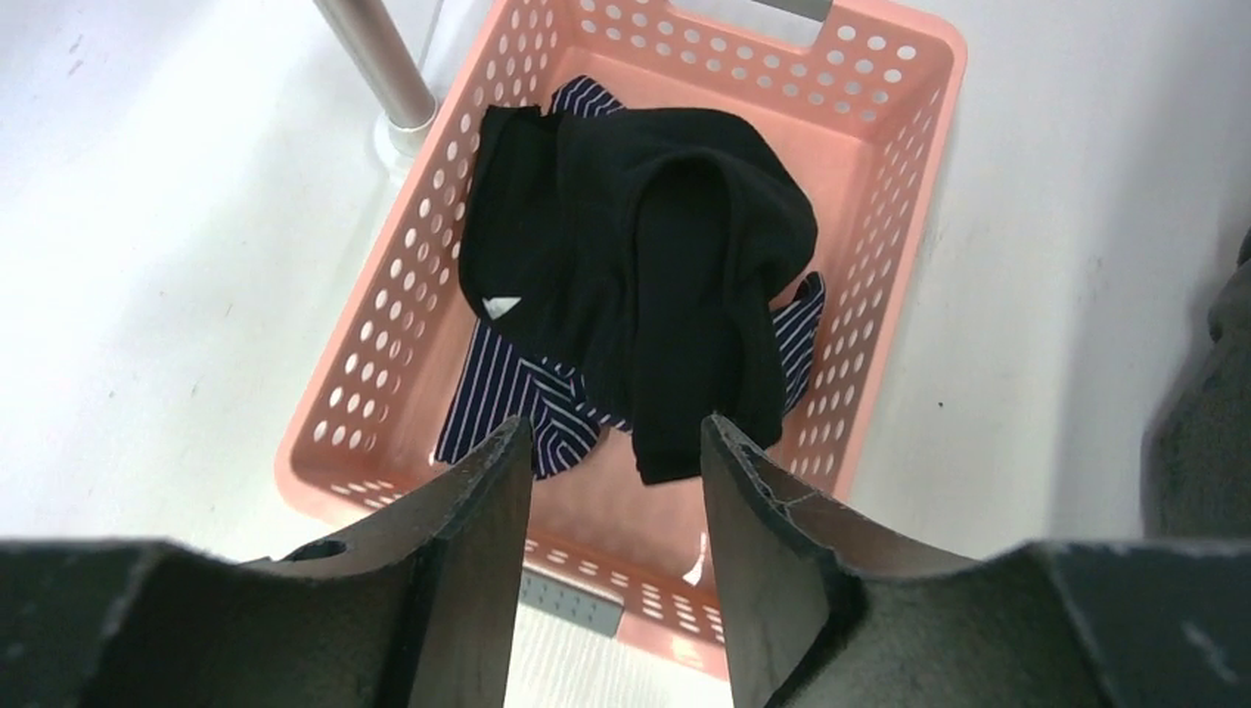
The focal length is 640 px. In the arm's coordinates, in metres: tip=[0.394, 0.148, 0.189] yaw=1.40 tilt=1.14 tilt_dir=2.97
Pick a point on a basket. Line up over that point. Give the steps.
Basket: at (844, 99)
Where the gripper would land: (615, 479)
Offset right in the picture ≈ 0.121 m
Offset up in the picture ≈ 0.196 m
Picture right, in the arm's axes = (cos(yaw), sin(yaw)) = (cos(1.40), sin(1.40)) = (0.170, 0.985)
Picture up, in the arm's axes = (-sin(yaw), cos(yaw)) = (-0.985, 0.170)
Move = offset right × picture right + offset up × picture up = 0.121 × (0.170, 0.985) + 0.196 × (-0.985, 0.170) = (-0.172, 0.153) m
Goal = tip + move = (0.394, 0.148) + (-0.172, 0.153) = (0.222, 0.301) m
Distance to move = √((-0.172)² + 0.153²) = 0.230 m
Lined up before the move (within 0.02 m)? 0.230 ≥ 0.02, so no
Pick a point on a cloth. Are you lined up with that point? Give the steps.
Cloth: at (1197, 486)
Where the gripper would land: (615, 479)
Offset right in the picture ≈ 0.248 m
Offset up in the picture ≈ -0.006 m
Picture right, in the arm's axes = (cos(yaw), sin(yaw)) = (cos(1.40), sin(1.40)) = (0.170, 0.985)
Picture up, in the arm's axes = (-sin(yaw), cos(yaw)) = (-0.985, 0.170)
Move = offset right × picture right + offset up × picture up = 0.248 × (0.170, 0.985) + (-0.006) × (-0.985, 0.170) = (0.048, 0.243) m
Goal = tip + move = (0.394, 0.148) + (0.048, 0.243) = (0.442, 0.391) m
Distance to move = √(0.048² + 0.243²) = 0.248 m
Lined up (within 0.02 m)? 0.248 ≥ 0.02, so no
